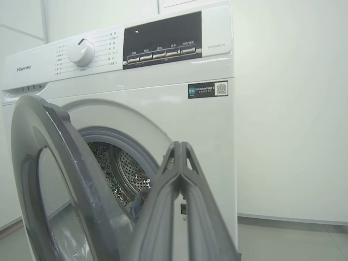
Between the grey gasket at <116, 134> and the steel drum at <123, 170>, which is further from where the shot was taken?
steel drum
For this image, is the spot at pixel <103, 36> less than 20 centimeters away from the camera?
no
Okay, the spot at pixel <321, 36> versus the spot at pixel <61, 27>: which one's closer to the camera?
spot at pixel <321, 36>
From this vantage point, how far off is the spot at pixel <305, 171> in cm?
79.5
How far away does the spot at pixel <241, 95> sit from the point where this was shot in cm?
79.6
